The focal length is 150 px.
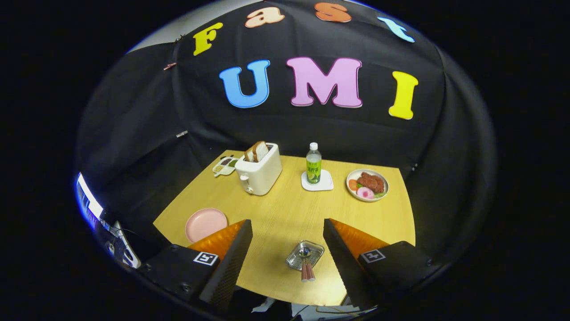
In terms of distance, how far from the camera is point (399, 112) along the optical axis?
1.601 feet

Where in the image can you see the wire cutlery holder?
[305, 255]

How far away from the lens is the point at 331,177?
63.4cm

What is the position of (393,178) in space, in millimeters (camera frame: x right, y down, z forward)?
(485, 64, 547)

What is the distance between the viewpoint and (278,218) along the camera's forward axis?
0.50 metres

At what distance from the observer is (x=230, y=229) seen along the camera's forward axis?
11.6cm

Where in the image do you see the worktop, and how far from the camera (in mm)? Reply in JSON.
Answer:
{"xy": [285, 209], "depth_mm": 525}

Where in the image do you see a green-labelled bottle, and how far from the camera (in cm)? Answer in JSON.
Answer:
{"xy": [313, 164], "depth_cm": 54.3}

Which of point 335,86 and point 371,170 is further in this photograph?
point 371,170

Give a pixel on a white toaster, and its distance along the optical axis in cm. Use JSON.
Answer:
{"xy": [259, 174], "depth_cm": 53.2}

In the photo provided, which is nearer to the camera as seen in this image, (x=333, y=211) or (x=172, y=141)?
(x=333, y=211)

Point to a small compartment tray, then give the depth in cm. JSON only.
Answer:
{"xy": [225, 166], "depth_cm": 83.0}

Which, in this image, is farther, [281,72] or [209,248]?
[281,72]

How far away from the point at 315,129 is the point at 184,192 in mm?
818

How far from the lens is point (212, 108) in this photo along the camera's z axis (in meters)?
0.78

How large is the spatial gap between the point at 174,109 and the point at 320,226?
121.9 cm

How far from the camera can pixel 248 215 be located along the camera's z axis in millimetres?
522

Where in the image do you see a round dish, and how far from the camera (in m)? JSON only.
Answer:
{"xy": [367, 184], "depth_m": 0.530}

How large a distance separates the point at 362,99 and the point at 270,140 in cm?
55.8

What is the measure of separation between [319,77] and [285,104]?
0.752ft

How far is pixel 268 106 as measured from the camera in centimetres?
68.2

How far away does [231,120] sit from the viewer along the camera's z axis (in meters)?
0.81

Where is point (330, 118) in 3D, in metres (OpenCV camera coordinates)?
(0.199, -0.259, 0.633)
